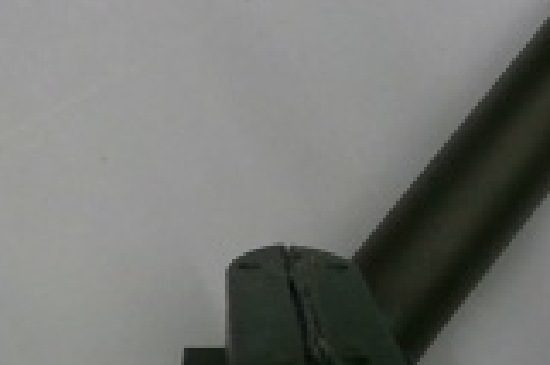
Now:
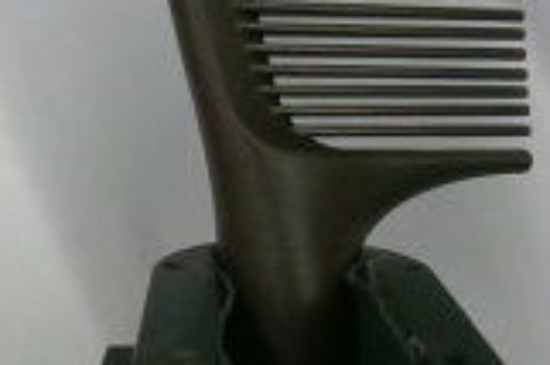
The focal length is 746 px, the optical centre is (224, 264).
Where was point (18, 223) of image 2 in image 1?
[337, 43]
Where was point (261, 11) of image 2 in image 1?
out of view
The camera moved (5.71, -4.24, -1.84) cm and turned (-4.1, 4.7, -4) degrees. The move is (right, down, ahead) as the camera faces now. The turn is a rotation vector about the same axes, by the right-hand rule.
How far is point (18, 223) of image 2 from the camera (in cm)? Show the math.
In image 1: (337, 43)
Lens distortion: small
With the camera's turn undone = (337, 43) rotated by (4.1, -4.7, 4) degrees = (294, -7)
Disparity in x = 294 - 18 = 276 px
Pixels from centre = 294 - 224 = 70 px
Depth = (focal length · move right - pixels from centre · move ahead) / disparity = (746 · 5.71 - 70 · (-1.84)) / 276 = (4259.66 - (-128.8)) / 276 = 4388.46 / 276 = 15.9 cm
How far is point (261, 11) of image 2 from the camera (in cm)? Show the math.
In image 1: out of view, so can't triangulate
Depth ≈ 7.9 cm
